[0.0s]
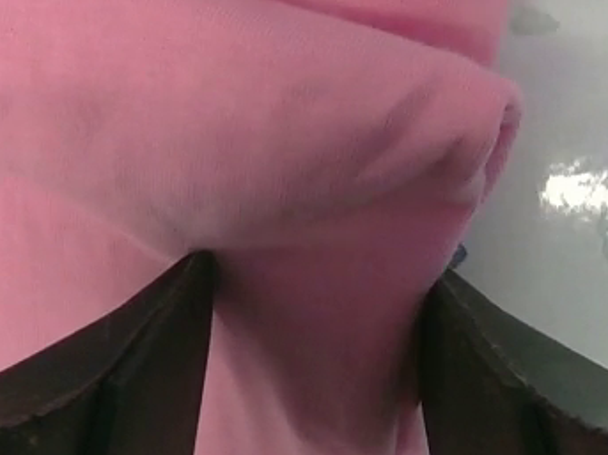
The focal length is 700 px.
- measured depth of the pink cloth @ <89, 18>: 10.6 cm
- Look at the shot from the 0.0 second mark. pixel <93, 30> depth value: 10.6 cm
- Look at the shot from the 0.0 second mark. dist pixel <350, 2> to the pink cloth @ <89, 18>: 4.3 cm
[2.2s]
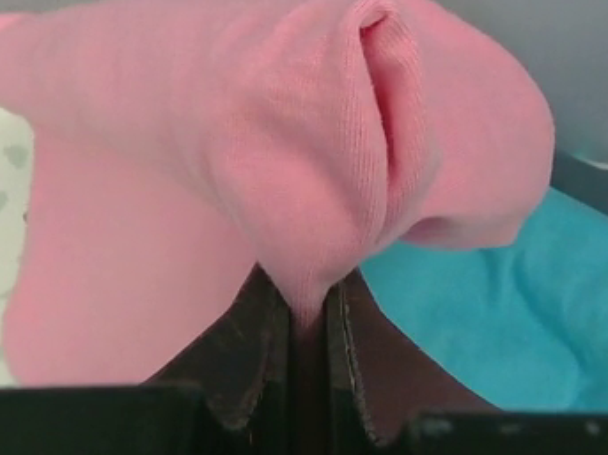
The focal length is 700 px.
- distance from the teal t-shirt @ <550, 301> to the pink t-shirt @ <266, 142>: 24.9 cm
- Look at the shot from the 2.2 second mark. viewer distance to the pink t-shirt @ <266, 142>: 12.1 cm
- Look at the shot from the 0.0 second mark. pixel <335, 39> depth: 10.4 cm
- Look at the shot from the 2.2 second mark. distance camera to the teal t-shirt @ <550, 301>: 33.1 cm
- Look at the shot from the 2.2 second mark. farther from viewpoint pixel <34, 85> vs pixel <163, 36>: pixel <34, 85>
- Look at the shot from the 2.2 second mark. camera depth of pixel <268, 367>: 8.7 cm
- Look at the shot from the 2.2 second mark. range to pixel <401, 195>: 12.0 cm
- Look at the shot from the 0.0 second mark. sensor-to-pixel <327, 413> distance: 13.6 cm
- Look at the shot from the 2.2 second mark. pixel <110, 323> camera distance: 19.3 cm
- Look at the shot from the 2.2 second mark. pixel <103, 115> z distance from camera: 16.0 cm
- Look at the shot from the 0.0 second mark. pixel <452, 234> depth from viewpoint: 11.9 cm
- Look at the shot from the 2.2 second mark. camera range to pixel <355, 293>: 11.7 cm
